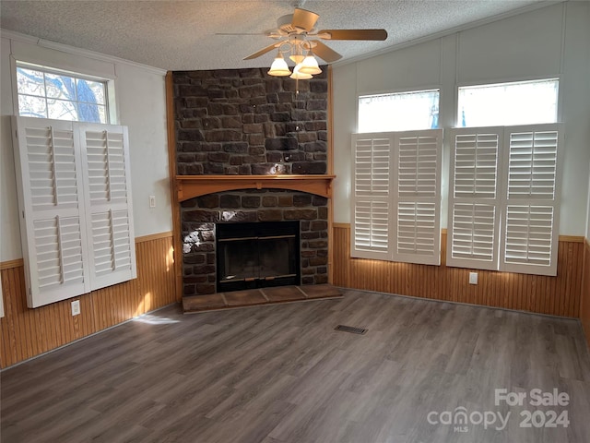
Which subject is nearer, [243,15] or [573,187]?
[243,15]

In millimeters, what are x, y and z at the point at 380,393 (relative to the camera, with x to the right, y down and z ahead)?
(605, 1220, 2938)

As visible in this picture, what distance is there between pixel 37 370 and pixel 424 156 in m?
4.29

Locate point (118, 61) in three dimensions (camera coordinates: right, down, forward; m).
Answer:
(-1.79, -1.62, 4.19)

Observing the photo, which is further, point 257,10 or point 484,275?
point 484,275

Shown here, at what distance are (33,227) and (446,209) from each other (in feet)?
13.5

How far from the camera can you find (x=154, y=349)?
3719 mm

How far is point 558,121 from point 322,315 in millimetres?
3092

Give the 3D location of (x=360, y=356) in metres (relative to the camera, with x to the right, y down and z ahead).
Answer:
(0.56, 1.15, 3.52)

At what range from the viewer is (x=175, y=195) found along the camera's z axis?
492 cm

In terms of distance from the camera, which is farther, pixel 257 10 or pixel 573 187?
pixel 573 187

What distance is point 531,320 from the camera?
4234 millimetres

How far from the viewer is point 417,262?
4914 millimetres

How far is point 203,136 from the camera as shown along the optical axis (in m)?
4.95

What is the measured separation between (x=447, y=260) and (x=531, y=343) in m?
1.28

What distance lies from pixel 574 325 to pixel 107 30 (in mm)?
5070

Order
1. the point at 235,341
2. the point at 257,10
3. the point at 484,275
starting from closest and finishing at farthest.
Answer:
the point at 257,10
the point at 235,341
the point at 484,275

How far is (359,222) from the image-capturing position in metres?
5.23

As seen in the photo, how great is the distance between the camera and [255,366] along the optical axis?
11.0 feet

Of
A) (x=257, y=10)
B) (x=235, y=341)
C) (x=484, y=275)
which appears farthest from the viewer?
(x=484, y=275)

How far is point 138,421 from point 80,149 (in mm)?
2410

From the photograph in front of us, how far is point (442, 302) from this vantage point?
4.89 meters

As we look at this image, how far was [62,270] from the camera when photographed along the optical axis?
3.64 metres
